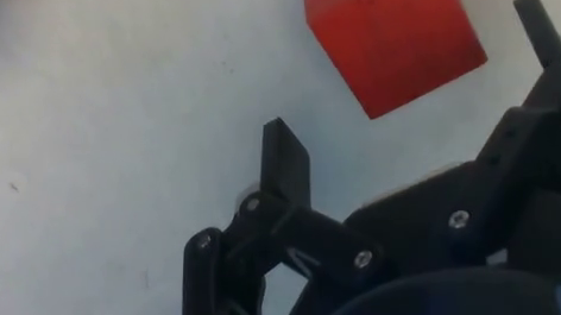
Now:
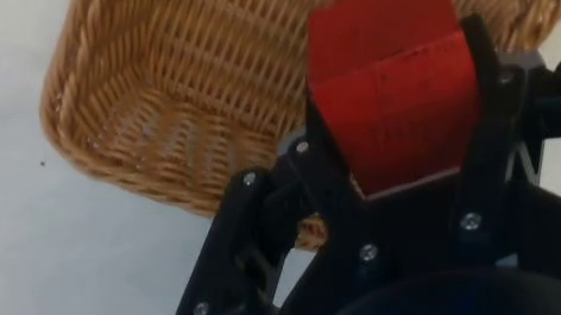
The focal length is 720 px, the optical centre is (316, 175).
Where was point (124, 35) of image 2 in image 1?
out of view
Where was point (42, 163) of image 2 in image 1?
out of view
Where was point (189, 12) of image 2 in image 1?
out of view
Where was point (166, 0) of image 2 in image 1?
out of view
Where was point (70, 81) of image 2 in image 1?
out of view
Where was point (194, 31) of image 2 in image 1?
out of view
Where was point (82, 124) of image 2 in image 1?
out of view
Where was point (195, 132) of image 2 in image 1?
out of view
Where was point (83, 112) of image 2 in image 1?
out of view
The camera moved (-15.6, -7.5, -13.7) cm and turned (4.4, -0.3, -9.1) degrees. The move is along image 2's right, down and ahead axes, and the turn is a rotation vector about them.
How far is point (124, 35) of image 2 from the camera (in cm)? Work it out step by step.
In image 1: out of view, so can't triangulate
Depth ≈ 34.9 cm
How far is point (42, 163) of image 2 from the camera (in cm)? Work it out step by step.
In image 1: out of view, so can't triangulate
Depth ≈ 43.5 cm
